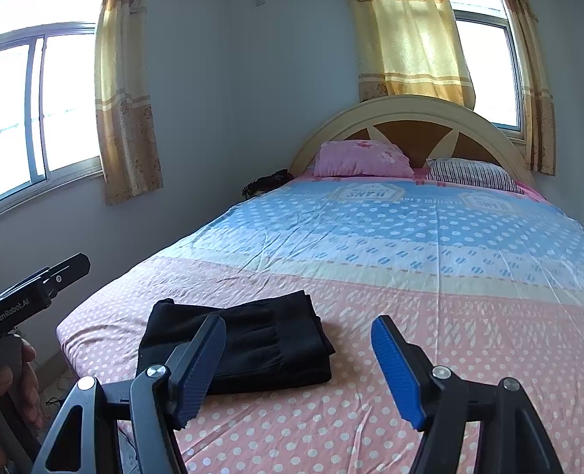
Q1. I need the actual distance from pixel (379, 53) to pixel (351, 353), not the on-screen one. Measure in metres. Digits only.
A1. 1.964

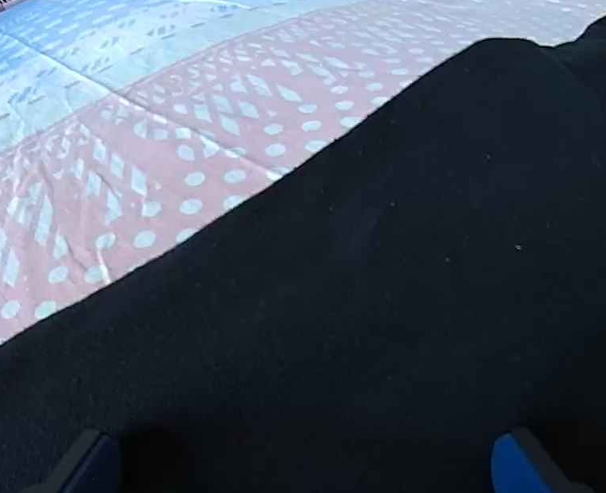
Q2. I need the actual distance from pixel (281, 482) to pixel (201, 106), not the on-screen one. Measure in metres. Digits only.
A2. 0.231

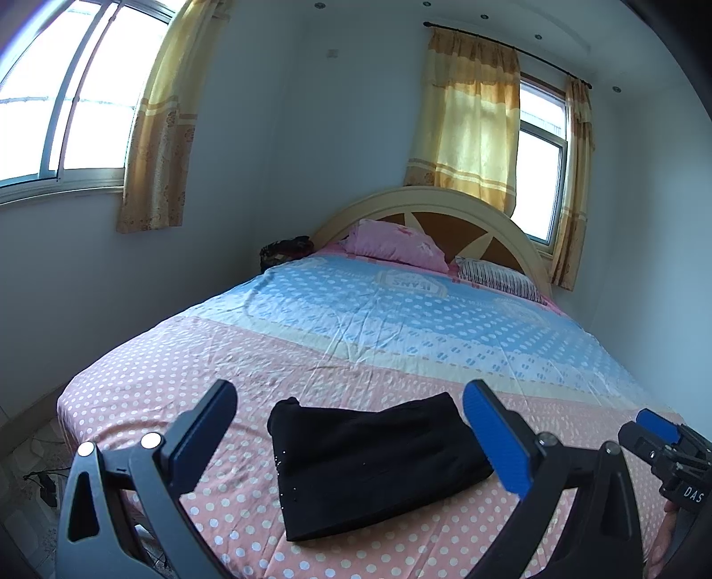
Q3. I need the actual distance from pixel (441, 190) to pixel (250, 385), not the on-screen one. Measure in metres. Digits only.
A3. 1.825

